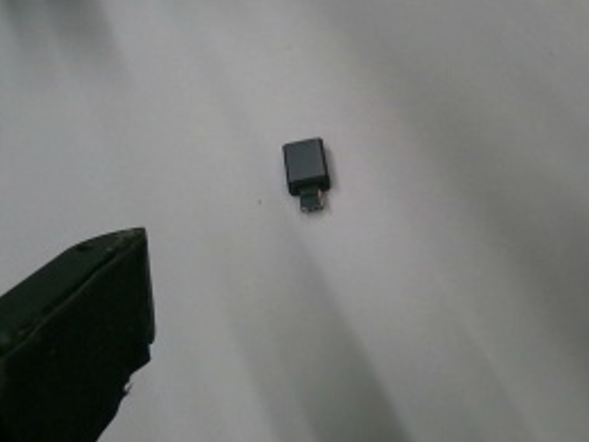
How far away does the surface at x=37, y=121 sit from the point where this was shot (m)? 0.212m.
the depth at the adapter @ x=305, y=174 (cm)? 16.9cm.
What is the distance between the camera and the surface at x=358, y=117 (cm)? 18.6cm.
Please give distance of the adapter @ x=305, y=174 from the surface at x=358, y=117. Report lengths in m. 0.036m.
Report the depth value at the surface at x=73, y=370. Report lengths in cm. 6.8cm.
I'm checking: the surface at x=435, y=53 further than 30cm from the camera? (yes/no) No.
